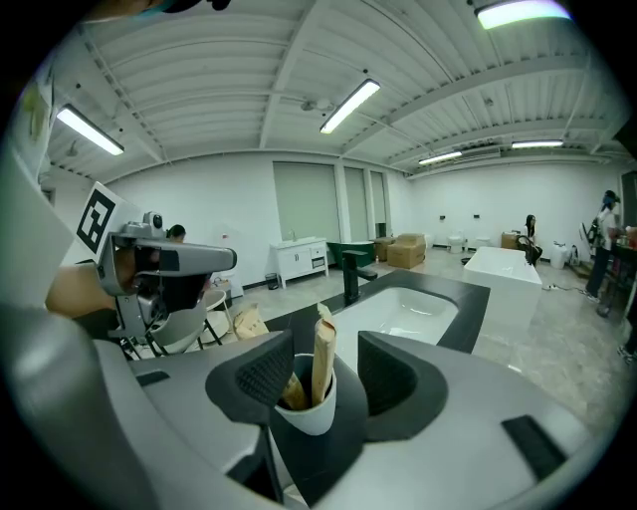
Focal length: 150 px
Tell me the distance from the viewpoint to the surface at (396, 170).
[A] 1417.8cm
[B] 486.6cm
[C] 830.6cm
[B] 486.6cm
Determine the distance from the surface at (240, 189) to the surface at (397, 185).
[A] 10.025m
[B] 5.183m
[B] 5.183m
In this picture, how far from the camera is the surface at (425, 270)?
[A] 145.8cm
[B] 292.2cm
[B] 292.2cm
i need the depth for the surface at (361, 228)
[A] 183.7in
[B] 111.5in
[A] 183.7in
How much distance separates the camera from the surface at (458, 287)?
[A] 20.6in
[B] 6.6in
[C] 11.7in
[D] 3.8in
[A] 20.6in
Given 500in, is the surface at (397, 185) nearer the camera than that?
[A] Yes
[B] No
[A] Yes
